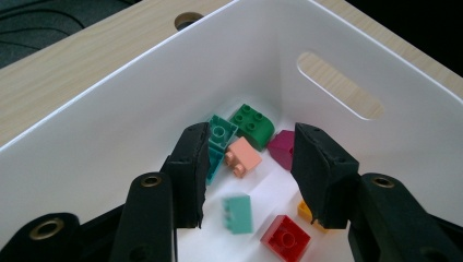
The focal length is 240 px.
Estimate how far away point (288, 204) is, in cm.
25.2
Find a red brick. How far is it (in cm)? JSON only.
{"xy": [284, 238], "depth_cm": 22.1}
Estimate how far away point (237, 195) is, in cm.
24.9
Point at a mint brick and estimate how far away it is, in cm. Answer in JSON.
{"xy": [238, 214], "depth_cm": 23.0}
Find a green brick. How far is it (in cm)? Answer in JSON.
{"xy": [251, 124], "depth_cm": 26.3}
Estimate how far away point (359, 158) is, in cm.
23.1
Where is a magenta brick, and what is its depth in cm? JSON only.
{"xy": [283, 149], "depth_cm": 24.6}
